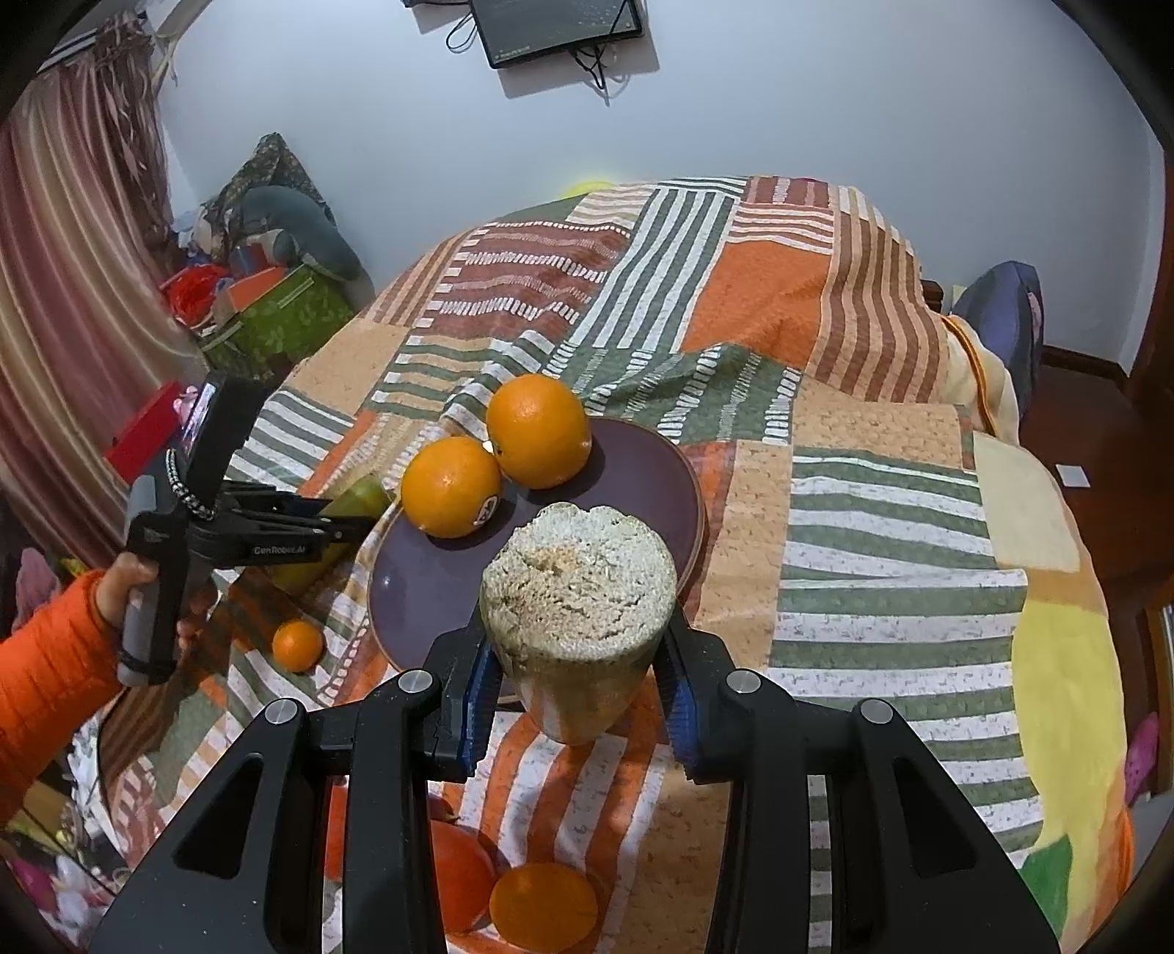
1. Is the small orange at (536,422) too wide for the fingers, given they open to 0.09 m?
No.
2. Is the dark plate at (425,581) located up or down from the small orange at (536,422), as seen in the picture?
down
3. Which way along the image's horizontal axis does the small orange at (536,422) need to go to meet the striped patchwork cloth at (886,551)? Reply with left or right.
right
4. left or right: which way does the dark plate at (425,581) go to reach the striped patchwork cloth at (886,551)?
right
